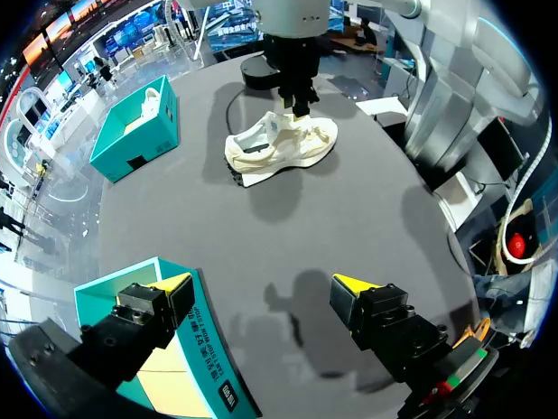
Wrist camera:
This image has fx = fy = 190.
**Question:** Checking: how far is the spot at pixel (x=186, y=230) from the shoe located at (x=151, y=105), in centimeters? Digits only.
**Answer:** 49

**Question:** From the camera's point of view, is the shoe located at (x=151, y=105) more than 20 cm away?
**Answer:** yes

**Question:** What is the distance between the camera and the spot at pixel (x=286, y=358), in centimeters? Digits only.
**Answer:** 28

**Question:** Need to know if the spot at pixel (x=156, y=88) is further from the camera than the spot at pixel (x=182, y=56).
**Answer:** no

**Question:** How long would a straight line from the spot at pixel (x=310, y=209) to the spot at pixel (x=286, y=358) be, in centimeters? Digits only.
**Answer:** 31

**Question:** does the spot at pixel (x=186, y=230) sit further than 20 cm away from the lens
**Answer:** yes

**Question:** Is the spot at pixel (x=413, y=145) or the spot at pixel (x=310, y=209) the nearer one?
**Answer:** spot at pixel (x=310, y=209)

